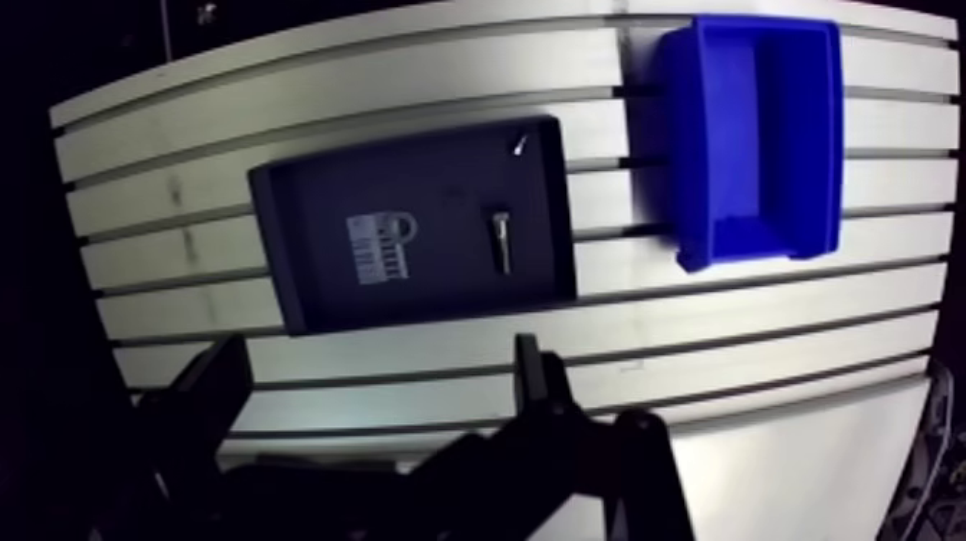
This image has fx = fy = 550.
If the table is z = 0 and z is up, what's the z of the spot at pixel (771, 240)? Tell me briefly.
It's 2.5 centimeters up.
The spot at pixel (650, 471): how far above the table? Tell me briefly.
Its height is 29.3 centimeters.
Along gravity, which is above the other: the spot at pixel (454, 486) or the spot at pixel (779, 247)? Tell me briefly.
The spot at pixel (454, 486) is higher.
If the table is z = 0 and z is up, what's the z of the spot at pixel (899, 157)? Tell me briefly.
Its height is 0.0 centimeters.
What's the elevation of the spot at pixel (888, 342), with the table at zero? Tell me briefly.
Its height is 0.0 centimeters.
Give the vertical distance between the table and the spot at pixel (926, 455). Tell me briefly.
It's 2.1 centimeters up.
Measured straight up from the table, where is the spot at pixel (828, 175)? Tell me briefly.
Its height is 6.8 centimeters.
